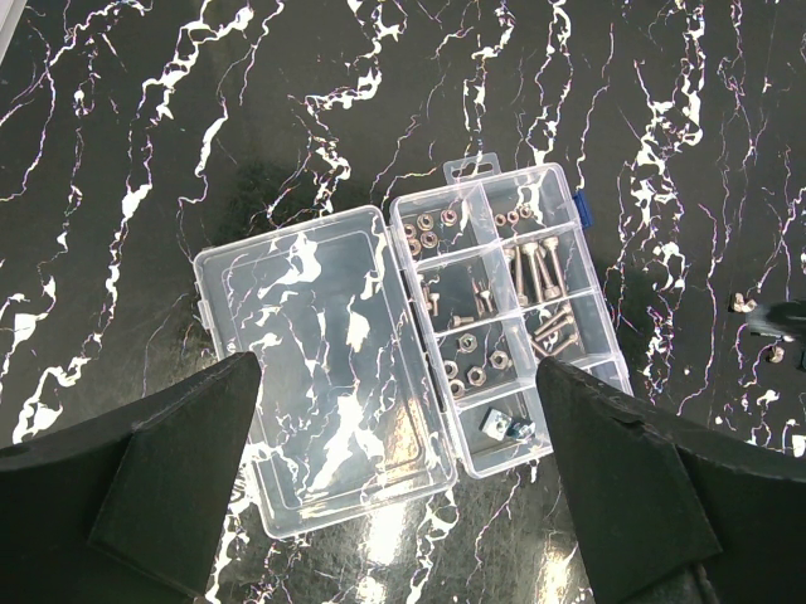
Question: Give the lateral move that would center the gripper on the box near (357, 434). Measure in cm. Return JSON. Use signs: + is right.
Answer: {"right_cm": -3.3}

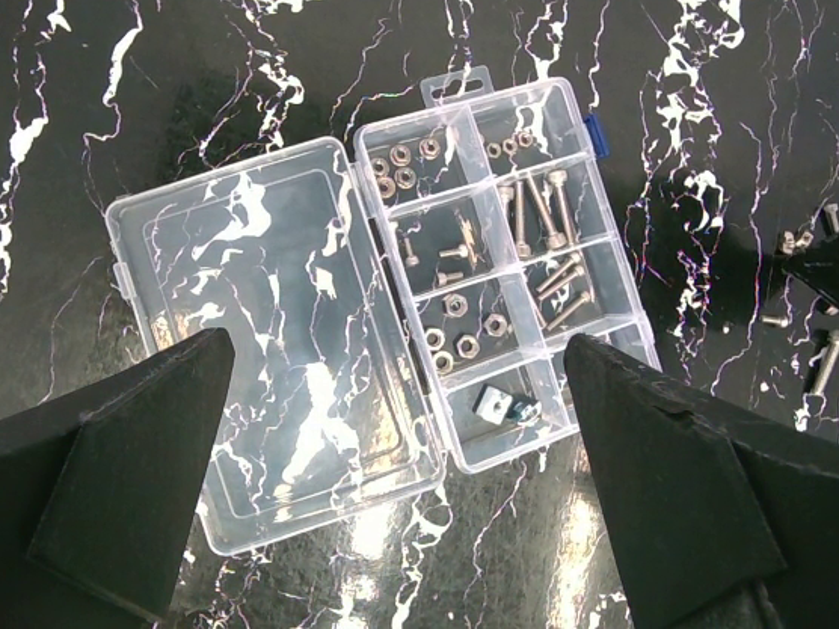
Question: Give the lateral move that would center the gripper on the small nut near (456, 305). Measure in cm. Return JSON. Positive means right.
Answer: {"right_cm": 3.1}

